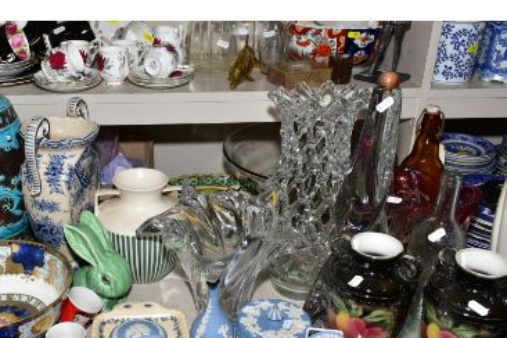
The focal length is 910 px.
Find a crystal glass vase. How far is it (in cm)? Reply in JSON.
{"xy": [309, 176], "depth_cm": 142.4}
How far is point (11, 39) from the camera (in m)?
1.52
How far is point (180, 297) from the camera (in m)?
1.47
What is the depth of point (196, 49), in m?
1.65
